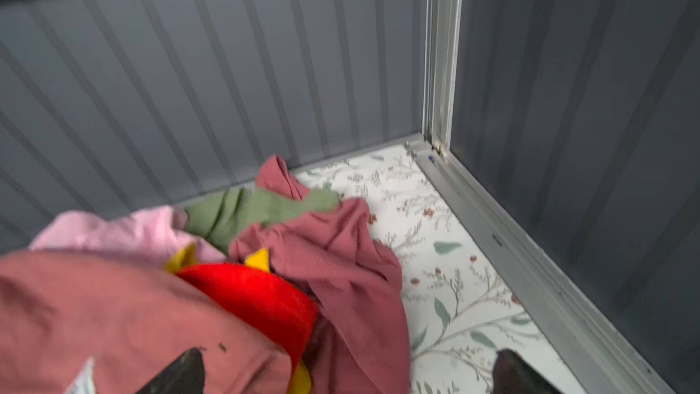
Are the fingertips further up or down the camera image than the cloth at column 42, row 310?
down
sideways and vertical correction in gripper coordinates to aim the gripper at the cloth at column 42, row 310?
left 24.7 cm; down 9.6 cm
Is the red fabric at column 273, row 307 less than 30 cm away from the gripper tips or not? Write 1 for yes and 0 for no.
1
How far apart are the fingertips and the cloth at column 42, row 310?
28.9 cm
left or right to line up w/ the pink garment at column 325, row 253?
left
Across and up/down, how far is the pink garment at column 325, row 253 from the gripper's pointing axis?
left 1.9 cm; down 7.5 cm
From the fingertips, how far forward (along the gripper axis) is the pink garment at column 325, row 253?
15.7 cm
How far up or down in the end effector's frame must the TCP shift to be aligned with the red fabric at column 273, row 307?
down 8.6 cm
